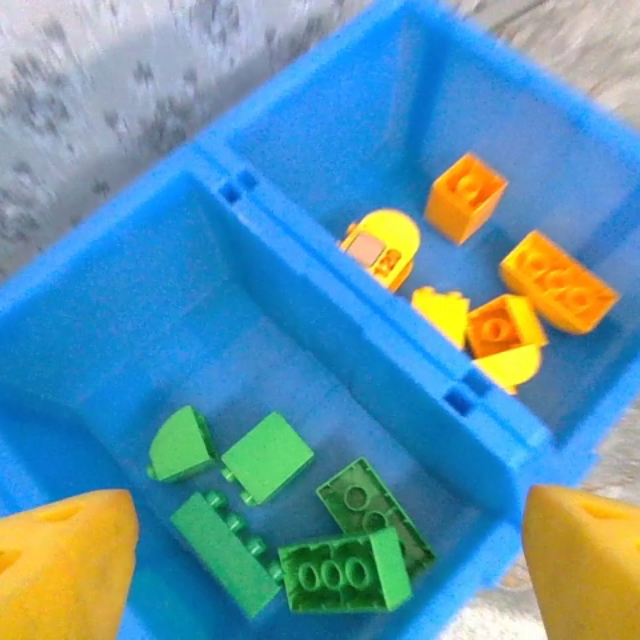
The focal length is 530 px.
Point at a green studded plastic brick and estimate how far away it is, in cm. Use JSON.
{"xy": [350, 574], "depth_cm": 23.9}
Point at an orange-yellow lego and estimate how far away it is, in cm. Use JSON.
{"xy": [466, 194], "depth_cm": 31.6}
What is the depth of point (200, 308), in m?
0.33
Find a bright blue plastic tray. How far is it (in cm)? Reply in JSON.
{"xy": [208, 292], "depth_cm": 32.7}
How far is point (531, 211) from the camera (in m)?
0.32
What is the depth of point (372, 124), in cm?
32.9
